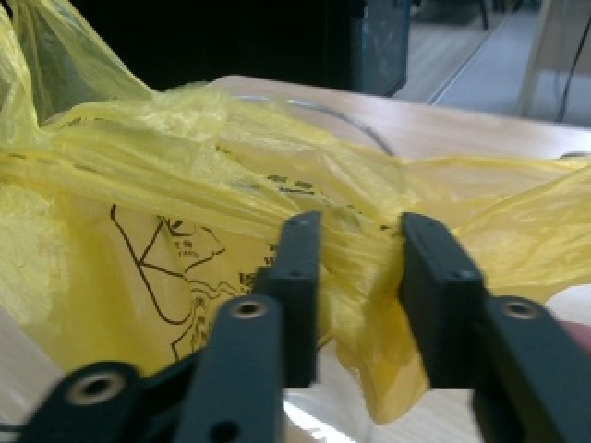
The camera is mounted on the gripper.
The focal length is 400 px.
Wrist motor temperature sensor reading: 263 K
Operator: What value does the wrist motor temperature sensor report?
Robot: The wrist motor temperature sensor reports 263 K.
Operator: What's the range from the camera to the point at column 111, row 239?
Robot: 168 mm
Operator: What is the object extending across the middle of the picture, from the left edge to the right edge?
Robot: A yellow plastic bag
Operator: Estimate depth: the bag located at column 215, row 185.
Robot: 150 mm
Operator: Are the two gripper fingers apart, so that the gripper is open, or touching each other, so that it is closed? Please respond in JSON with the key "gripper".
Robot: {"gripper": "open"}
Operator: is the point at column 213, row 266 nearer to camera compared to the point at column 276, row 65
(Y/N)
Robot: Y
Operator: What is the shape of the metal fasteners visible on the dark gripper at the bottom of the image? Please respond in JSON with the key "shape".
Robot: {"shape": "round"}
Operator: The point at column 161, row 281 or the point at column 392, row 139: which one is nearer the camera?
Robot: The point at column 161, row 281
